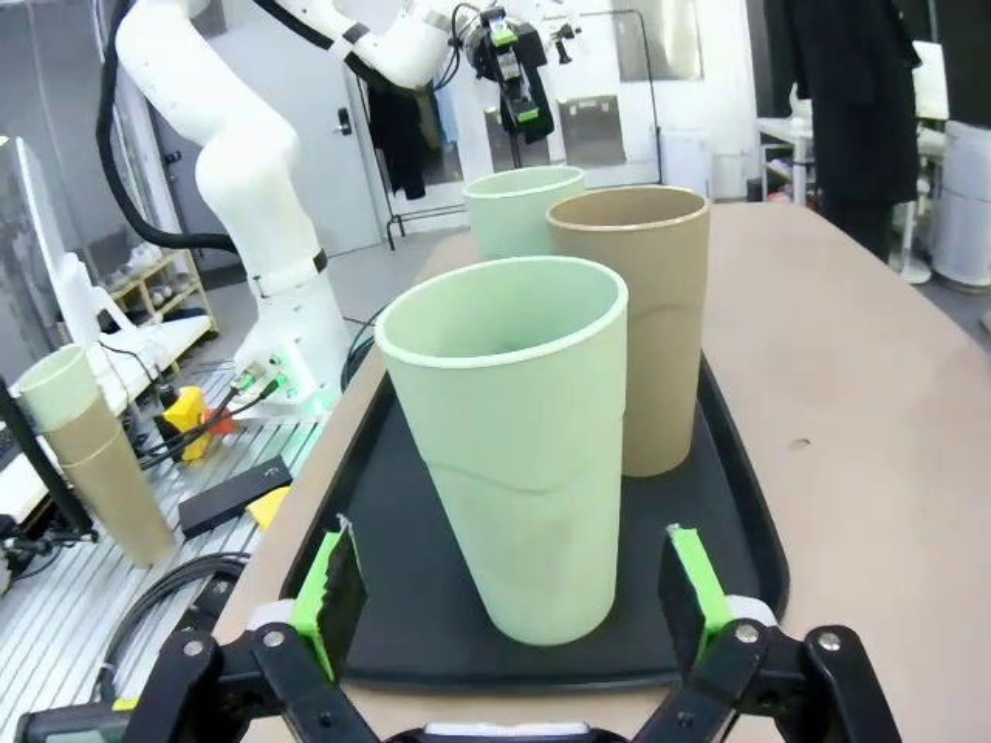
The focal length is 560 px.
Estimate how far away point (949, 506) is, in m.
0.252
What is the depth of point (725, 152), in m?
3.625
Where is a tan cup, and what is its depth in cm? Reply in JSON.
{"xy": [641, 231], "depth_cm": 24.1}
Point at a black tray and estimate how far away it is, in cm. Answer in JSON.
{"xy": [428, 638], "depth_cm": 25.4}
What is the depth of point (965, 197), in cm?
194.7
